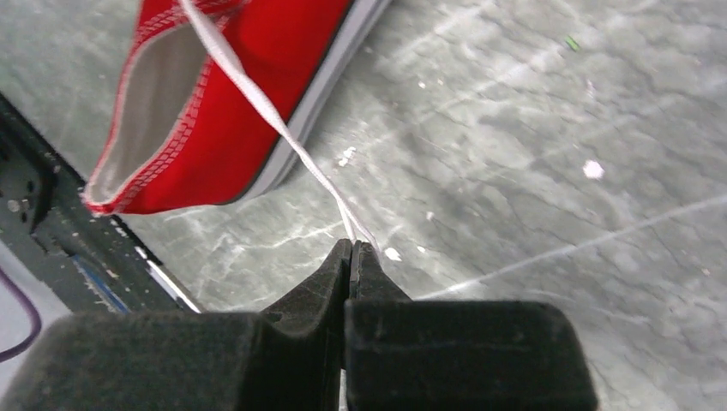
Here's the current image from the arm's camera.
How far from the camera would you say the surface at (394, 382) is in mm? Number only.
30
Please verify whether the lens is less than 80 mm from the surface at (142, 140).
No.
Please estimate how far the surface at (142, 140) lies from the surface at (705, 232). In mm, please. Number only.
220
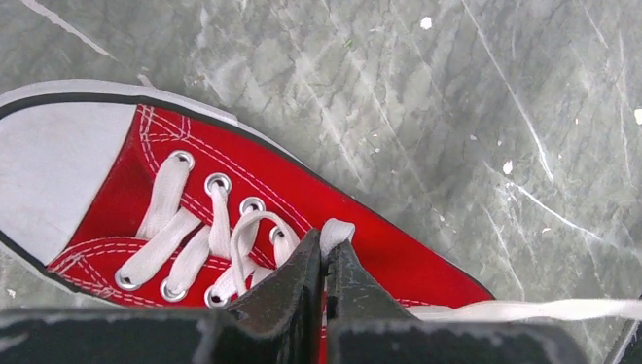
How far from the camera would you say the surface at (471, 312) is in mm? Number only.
181
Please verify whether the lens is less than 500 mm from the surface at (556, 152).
Yes.
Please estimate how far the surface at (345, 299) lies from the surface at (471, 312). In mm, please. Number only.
118
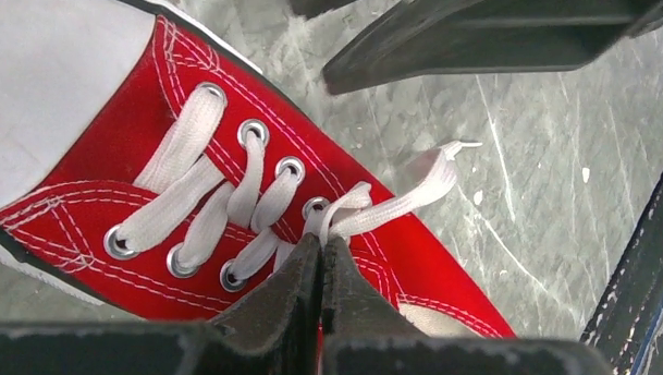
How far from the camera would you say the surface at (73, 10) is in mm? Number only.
118
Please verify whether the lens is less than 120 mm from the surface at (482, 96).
No.
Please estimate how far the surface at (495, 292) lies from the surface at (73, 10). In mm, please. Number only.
233
